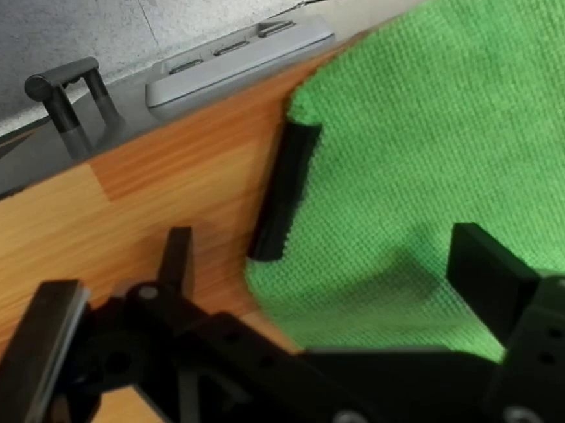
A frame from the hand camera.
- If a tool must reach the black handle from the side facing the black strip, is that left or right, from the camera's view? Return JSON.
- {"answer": "right"}
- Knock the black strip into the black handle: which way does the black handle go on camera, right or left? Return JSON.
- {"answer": "left"}
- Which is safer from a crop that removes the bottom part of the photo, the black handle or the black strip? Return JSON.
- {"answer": "the black handle"}
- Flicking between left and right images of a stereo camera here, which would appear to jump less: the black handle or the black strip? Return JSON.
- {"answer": "the black handle"}
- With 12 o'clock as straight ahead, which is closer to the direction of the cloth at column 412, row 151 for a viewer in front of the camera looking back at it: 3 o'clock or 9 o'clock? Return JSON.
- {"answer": "9 o'clock"}
